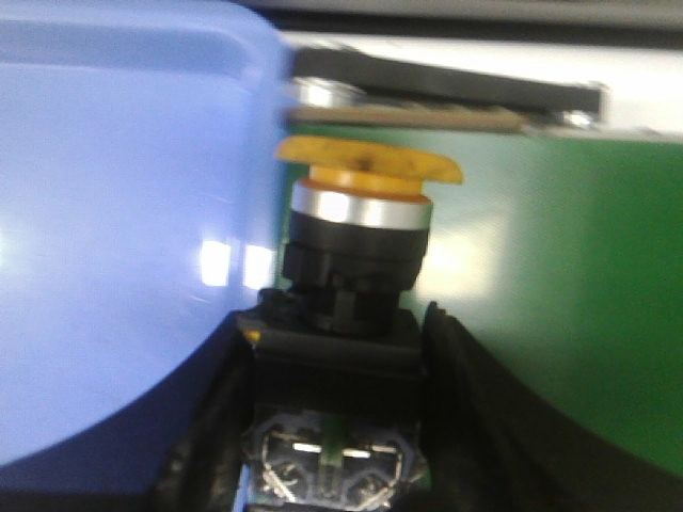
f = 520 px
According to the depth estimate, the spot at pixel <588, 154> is 6.7 in from the camera.
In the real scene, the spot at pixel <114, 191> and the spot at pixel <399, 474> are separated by 7.6 in, point to point.
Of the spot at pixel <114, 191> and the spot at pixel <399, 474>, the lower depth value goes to the spot at pixel <399, 474>.
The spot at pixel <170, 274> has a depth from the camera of 9.5 in.
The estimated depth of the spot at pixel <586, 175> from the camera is 6.7 in.
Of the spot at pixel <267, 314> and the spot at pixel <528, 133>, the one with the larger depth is the spot at pixel <528, 133>.
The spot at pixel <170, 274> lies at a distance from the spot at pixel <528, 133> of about 6.5 in.
